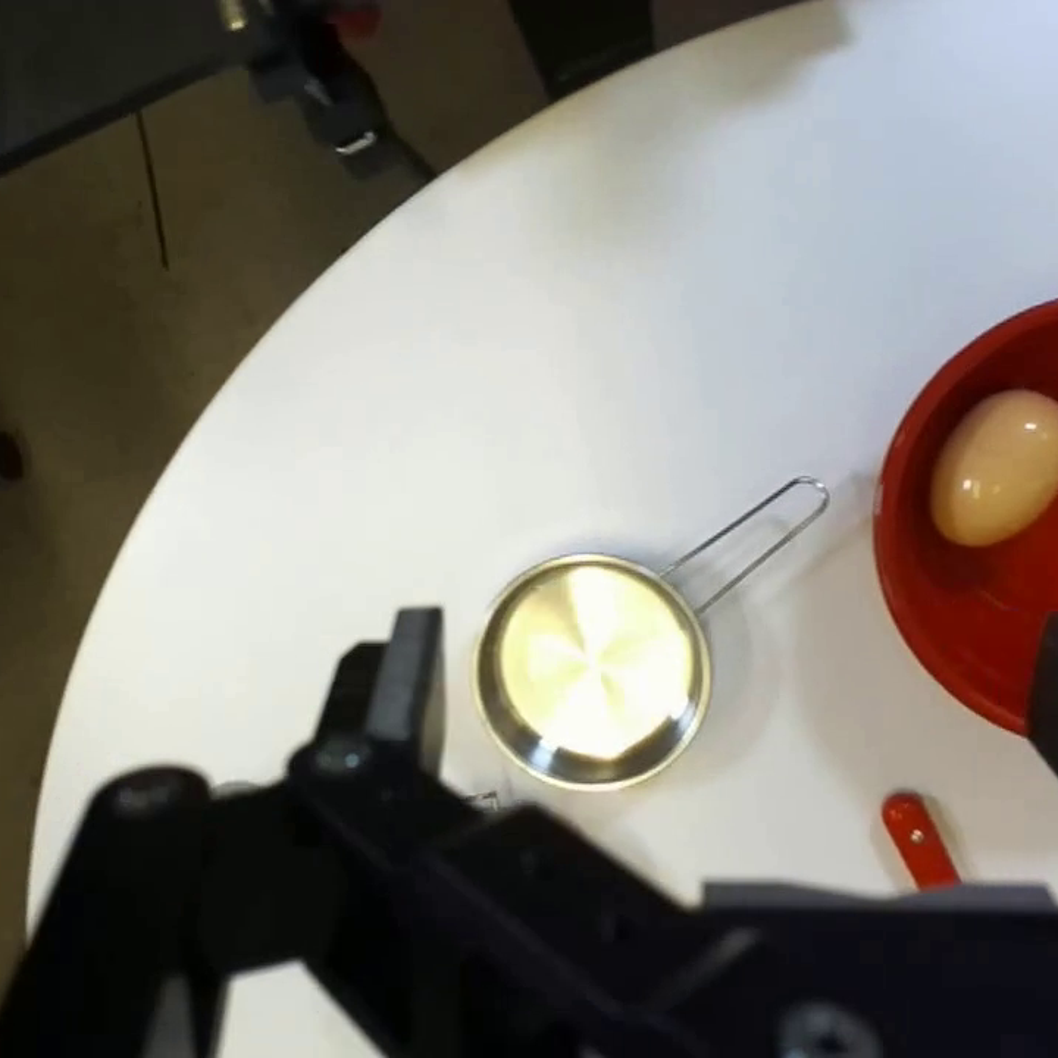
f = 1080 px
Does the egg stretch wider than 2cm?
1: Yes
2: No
1: Yes
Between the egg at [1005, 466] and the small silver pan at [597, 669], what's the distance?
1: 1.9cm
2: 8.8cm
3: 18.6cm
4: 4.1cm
3: 18.6cm
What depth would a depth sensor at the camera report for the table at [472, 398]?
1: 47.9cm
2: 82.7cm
1: 47.9cm
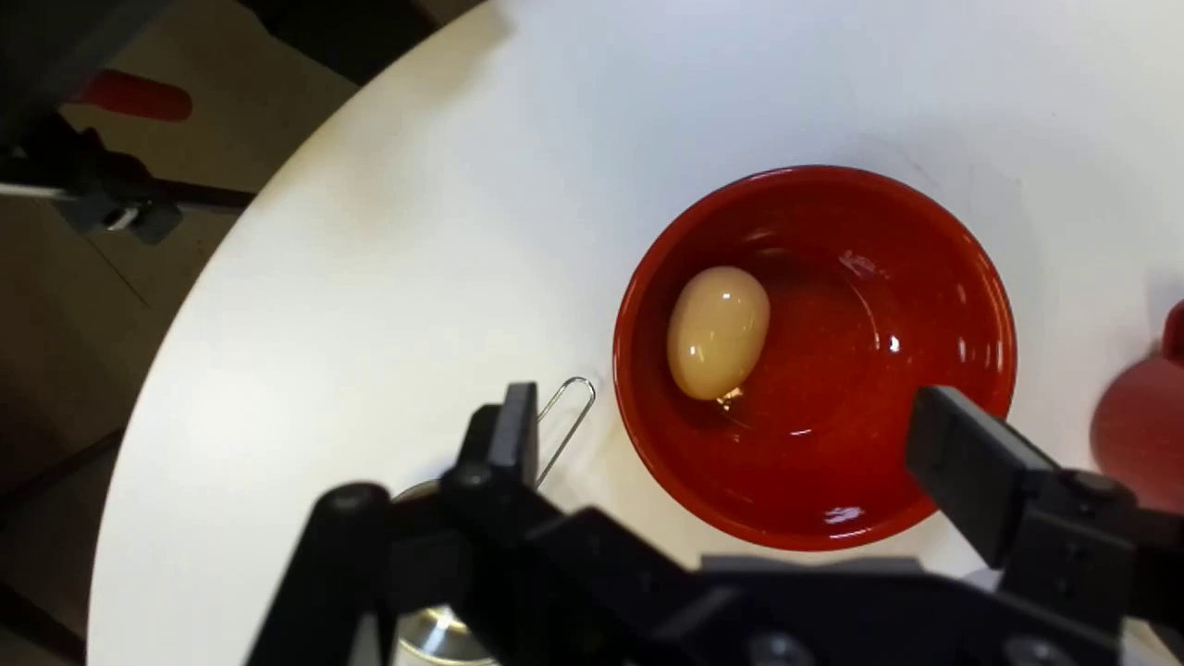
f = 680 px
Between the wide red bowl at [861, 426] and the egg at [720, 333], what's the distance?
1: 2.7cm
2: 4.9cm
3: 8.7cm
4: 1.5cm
3: 8.7cm
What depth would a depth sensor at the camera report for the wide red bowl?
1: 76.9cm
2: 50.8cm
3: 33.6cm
3: 33.6cm
